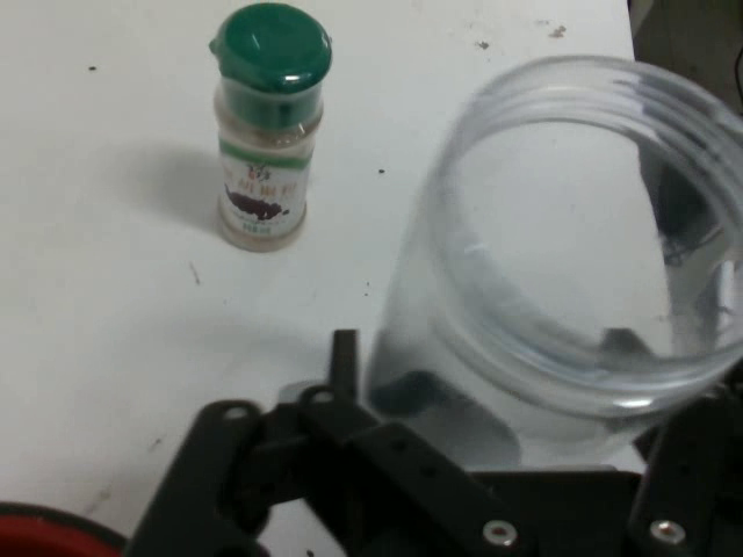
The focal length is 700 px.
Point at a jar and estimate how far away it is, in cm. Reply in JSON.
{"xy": [272, 51], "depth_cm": 22.2}
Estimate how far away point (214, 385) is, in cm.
27.5
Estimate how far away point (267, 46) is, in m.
0.223
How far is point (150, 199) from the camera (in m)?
0.310
